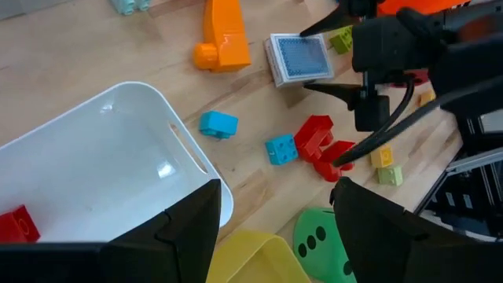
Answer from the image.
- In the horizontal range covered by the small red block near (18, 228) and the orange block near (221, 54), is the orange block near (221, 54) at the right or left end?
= right
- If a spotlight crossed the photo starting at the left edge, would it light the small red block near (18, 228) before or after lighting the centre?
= before
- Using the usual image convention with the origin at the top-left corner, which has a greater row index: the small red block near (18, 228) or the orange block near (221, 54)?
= the small red block
